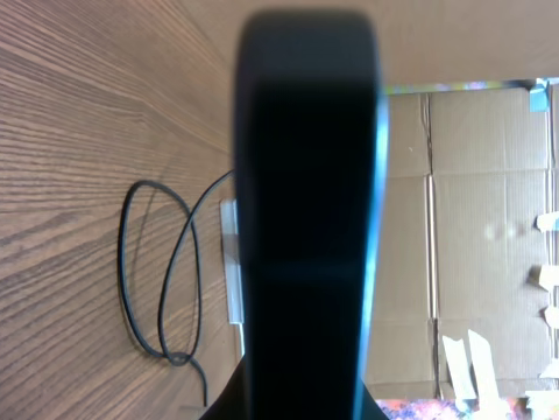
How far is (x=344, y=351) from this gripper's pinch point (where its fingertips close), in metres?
0.044

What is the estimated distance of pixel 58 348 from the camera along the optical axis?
0.814 feet

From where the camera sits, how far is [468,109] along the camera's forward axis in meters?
0.956

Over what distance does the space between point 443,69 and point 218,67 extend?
0.505m

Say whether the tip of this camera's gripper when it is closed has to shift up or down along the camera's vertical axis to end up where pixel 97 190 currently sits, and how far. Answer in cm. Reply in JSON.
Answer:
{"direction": "up", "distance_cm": 4.9}

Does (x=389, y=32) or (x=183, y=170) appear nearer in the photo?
(x=183, y=170)

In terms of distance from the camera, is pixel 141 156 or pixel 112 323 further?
pixel 141 156

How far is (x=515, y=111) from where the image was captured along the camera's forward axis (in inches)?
36.85

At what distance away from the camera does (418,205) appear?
3.239ft

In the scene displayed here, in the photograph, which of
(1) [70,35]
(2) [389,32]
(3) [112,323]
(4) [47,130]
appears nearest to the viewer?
(4) [47,130]

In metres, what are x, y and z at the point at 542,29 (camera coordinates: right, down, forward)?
(0.450, -0.309, 0.616)

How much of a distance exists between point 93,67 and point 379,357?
0.977 metres

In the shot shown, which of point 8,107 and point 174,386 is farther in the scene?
point 174,386

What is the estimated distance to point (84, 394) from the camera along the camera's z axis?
0.269 metres

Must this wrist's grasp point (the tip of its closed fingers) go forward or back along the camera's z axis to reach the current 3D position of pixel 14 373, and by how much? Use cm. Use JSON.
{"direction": "forward", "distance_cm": 12.0}

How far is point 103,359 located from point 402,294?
85.7 cm

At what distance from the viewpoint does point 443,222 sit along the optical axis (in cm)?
97.8

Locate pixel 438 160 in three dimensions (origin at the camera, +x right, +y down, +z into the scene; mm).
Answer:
(420, -131, 975)

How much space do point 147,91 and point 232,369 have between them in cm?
45.7

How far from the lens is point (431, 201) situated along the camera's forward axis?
3.220 ft

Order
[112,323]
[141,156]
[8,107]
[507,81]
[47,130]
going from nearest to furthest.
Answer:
1. [8,107]
2. [47,130]
3. [112,323]
4. [141,156]
5. [507,81]

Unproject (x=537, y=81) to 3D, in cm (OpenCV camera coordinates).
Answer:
(66.2, -33.1, 92.5)

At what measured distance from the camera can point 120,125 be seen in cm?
33.7

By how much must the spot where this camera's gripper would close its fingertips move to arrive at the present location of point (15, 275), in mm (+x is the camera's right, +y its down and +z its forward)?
(-152, 3, 124)

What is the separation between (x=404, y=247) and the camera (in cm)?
99.7

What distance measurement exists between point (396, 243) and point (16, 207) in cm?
90.9

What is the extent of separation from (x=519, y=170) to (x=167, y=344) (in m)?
0.949
